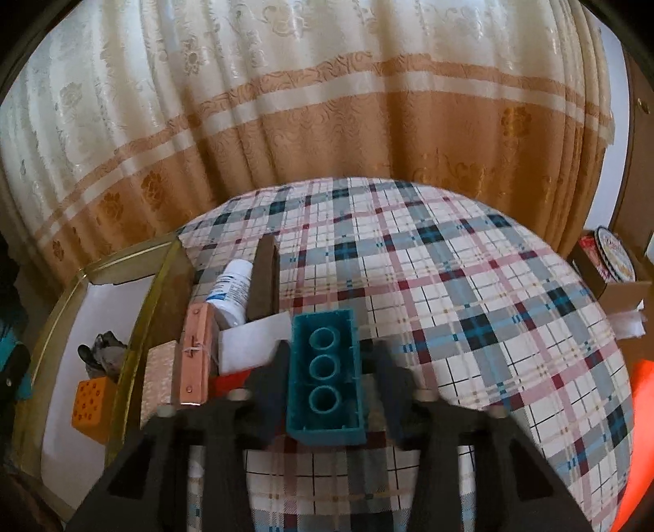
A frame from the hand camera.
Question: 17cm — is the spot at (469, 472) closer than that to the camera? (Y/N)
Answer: Y.

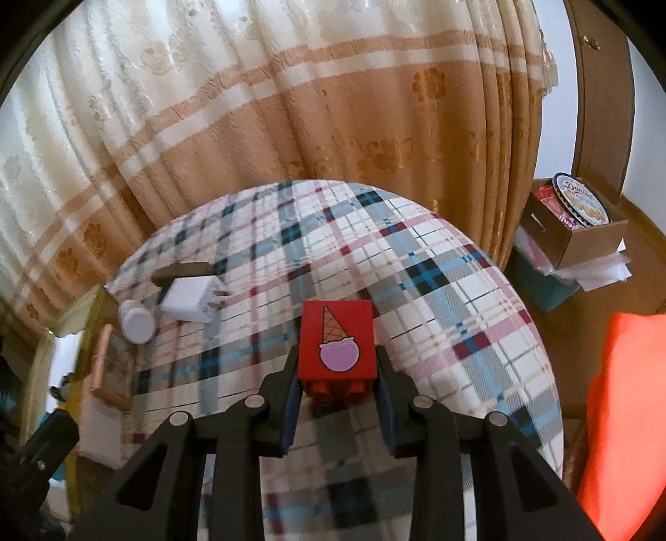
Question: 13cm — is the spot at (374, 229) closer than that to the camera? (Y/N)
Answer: N.

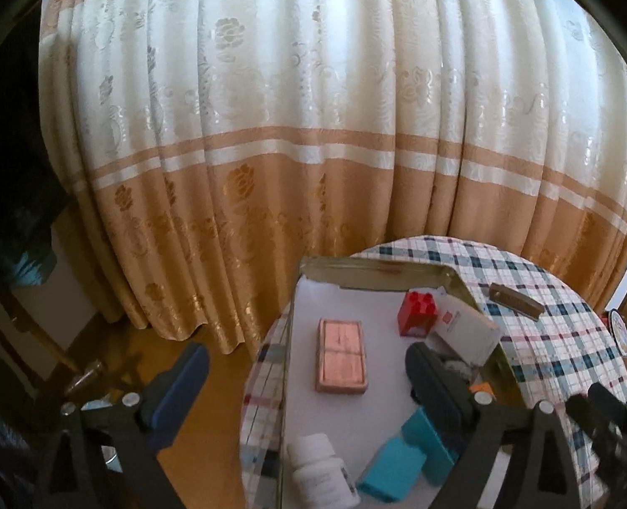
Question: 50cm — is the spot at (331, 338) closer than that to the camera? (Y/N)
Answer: Y.

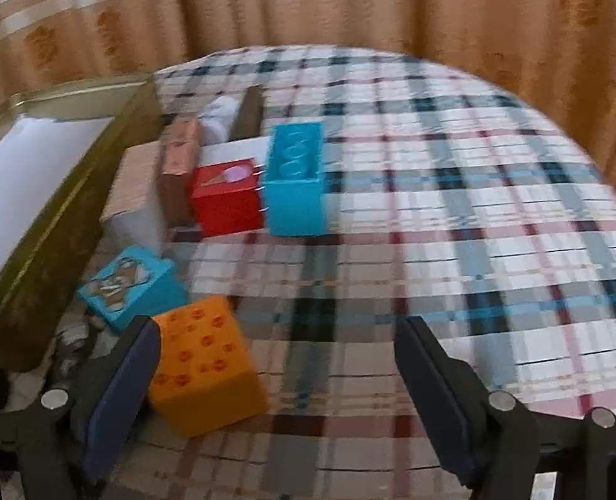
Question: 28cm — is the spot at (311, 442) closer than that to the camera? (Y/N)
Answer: Y.

